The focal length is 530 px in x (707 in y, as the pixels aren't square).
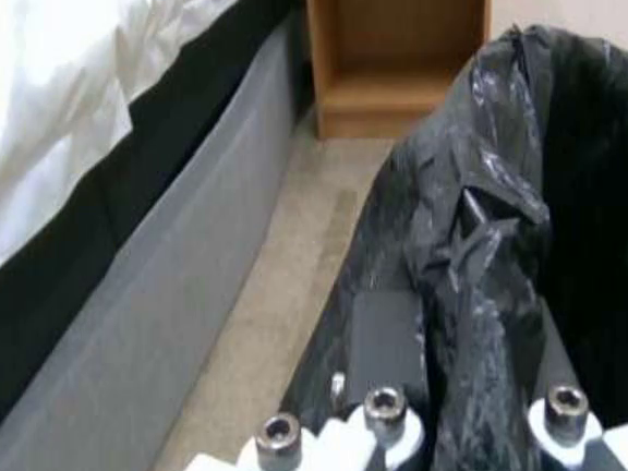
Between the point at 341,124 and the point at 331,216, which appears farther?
the point at 341,124

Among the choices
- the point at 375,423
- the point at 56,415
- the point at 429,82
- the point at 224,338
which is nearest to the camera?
the point at 375,423

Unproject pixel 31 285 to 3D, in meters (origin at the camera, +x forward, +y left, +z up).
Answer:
(0.528, 0.259, -0.036)

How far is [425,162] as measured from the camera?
4.89 inches

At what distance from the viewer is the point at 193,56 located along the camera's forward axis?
0.85 metres

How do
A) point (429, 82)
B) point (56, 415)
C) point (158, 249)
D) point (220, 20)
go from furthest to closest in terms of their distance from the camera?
point (429, 82), point (220, 20), point (158, 249), point (56, 415)

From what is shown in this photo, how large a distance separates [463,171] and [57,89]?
438mm

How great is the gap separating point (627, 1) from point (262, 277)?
3.648ft

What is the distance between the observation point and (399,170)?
0.14 meters

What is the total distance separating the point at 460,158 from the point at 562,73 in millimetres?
52

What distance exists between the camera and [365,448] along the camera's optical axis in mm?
82

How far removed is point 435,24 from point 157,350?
102.0 centimetres

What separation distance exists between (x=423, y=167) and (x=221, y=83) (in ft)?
2.84

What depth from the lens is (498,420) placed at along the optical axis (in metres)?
0.08

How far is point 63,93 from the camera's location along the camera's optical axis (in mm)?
476

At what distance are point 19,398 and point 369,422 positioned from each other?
513 mm

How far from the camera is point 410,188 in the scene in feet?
0.42

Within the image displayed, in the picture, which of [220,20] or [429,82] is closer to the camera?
[220,20]

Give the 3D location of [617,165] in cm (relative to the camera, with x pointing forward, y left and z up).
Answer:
(16.0, -9.8, 1.8)

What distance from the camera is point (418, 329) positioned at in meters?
0.10

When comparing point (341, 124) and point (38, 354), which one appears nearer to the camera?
point (38, 354)

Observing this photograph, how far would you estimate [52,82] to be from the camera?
0.46 metres

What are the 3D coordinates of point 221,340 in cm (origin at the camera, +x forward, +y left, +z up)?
(84.8, 14.1, -12.3)
